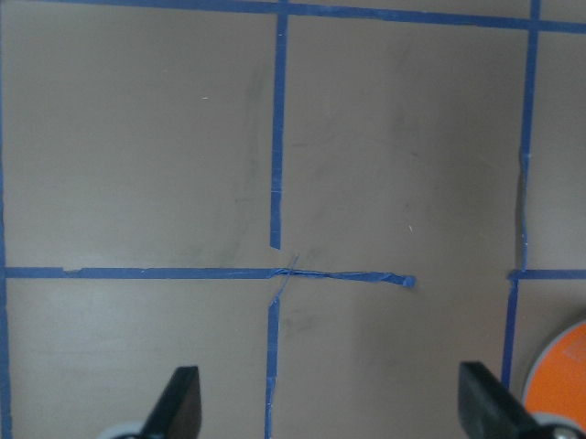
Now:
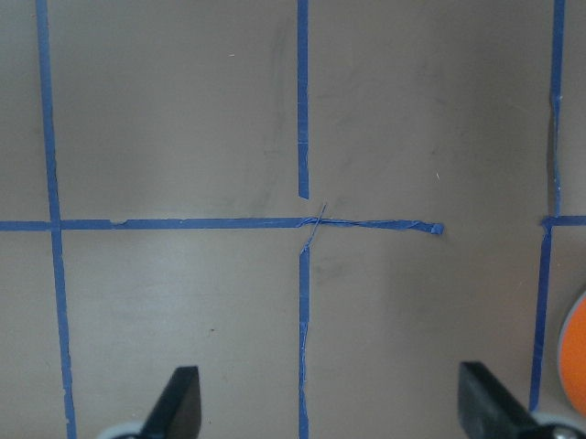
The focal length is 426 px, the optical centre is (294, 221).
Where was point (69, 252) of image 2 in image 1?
[14, 303]
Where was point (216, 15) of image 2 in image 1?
[188, 54]
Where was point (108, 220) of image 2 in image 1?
[60, 268]
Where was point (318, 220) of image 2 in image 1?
[289, 272]
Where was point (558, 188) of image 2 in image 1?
[525, 243]
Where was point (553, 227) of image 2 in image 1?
[519, 280]
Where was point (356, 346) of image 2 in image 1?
[325, 400]
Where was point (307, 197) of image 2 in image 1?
[278, 247]
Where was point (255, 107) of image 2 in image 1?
[226, 153]
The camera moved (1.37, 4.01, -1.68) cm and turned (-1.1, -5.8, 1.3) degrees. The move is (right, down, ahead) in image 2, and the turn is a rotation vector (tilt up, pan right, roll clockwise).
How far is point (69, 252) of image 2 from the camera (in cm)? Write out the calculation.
Same point in image 1: (14, 303)
Lens distortion: small
Without the rotation = (14, 303) rotated by (1.1, 5.8, -1.3) degrees = (75, 296)
Parallax in y = 296 - 252 = 44 px
Pixels from centre = 296 - 221 = 75 px
Depth = (focal length · move down - pixels from centre · move ahead) / parallax = (426 · 4.01 - 75 · (-1.68)) / 44 = (1708.26 - (-126)) / 44 = 1834.26 / 44 = 41.7 cm
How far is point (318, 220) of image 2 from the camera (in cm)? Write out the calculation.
Same point in image 1: (289, 272)
Lens distortion: small
Without the rotation = (289, 272) rotated by (1.1, 5.8, -1.3) degrees = (333, 264)
Parallax in y = 264 - 220 = 44 px
Pixels from centre = 264 - 221 = 43 px
Depth = (focal length · move down - pixels from centre · move ahead) / parallax = (426 · 4.01 - 43 · (-1.68)) / 44 = (1708.26 - (-72.24)) / 44 = 1780.5 / 44 = 40.5 cm
